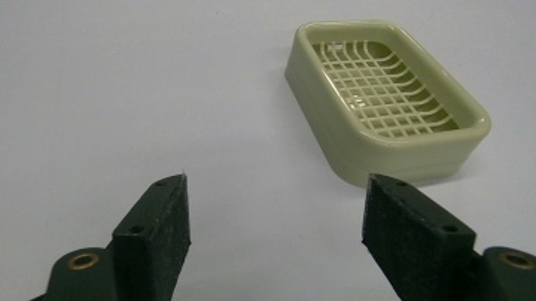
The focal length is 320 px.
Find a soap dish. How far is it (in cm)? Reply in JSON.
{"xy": [384, 97], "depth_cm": 20.5}
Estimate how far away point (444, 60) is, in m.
0.269
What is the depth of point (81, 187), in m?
0.165
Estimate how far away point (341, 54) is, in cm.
23.5
